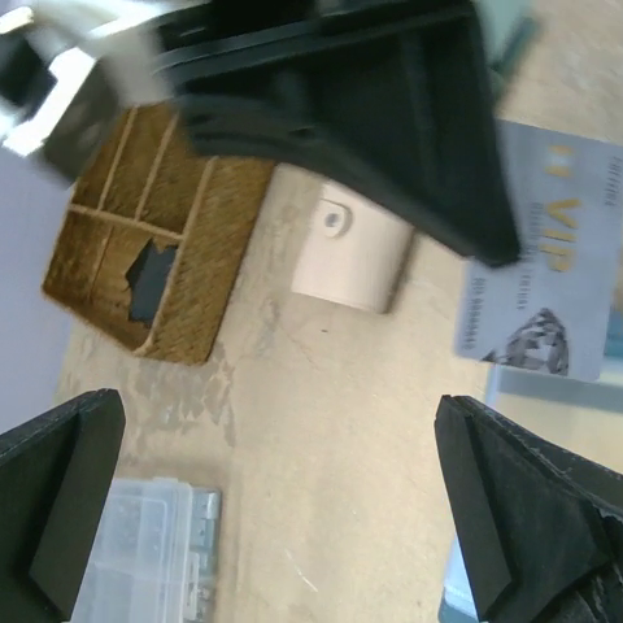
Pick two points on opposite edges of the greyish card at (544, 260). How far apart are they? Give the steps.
Real span ≈ 8.5 cm
Opposite edges: (523, 368), (569, 135)
Span in pixels = √((569 − 523)² + (368 − 135)²) = 237 px
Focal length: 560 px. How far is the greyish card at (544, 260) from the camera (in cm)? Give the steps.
Depth = focal length × real span / span in pixels = 560 × 8.5 / 237 = 20.1 cm
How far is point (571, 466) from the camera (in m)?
0.093
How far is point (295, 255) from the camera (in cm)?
43.9
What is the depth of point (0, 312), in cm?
61.9
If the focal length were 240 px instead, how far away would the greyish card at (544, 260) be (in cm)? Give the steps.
Depth = focal length × real span / span in pixels = 240 × 8.5 / 237 = 8.6 cm
